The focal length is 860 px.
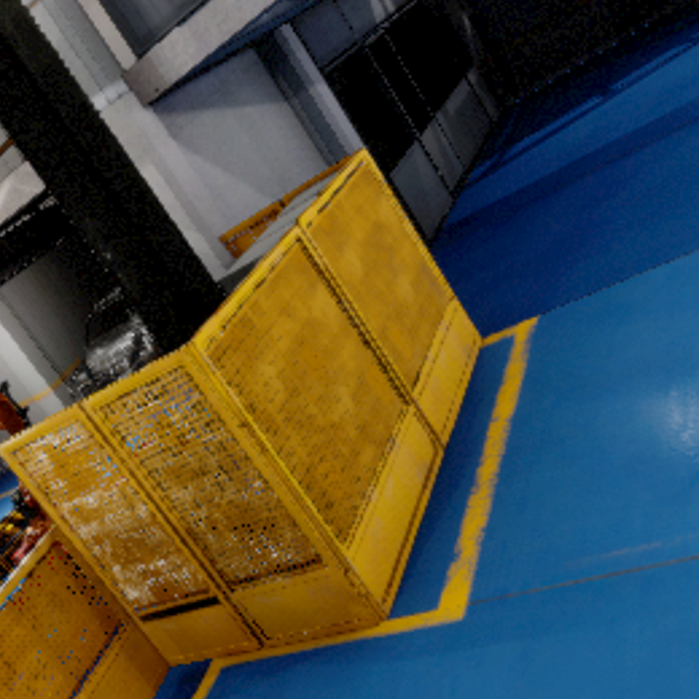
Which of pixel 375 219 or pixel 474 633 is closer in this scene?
pixel 474 633

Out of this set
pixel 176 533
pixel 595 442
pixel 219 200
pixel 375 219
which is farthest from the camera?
pixel 219 200

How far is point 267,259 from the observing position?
616cm

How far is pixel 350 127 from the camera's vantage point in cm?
1276

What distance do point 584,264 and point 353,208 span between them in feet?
9.08

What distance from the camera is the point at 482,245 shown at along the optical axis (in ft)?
39.0

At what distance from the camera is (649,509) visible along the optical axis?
17.6ft

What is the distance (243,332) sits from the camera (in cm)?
562

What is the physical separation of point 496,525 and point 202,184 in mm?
5211

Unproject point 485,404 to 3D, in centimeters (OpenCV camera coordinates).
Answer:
(108, 50, 773)

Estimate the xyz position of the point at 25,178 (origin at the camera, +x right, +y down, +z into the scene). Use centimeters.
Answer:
(-387, -202, 978)

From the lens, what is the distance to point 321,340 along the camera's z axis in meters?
6.43

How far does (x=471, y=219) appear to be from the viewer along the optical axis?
1340 centimetres

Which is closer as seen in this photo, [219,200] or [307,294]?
[307,294]

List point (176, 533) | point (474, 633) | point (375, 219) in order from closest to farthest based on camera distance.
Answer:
point (474, 633)
point (176, 533)
point (375, 219)

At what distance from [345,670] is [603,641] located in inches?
63.8

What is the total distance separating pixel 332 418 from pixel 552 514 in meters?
1.55

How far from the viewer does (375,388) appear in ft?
22.4

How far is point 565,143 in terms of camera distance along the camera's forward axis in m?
14.1

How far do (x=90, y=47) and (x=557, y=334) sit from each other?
5361 mm

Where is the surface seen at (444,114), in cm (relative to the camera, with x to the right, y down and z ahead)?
(153, -419, 1652)

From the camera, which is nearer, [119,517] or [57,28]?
[119,517]

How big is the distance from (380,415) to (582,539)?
6.04 ft
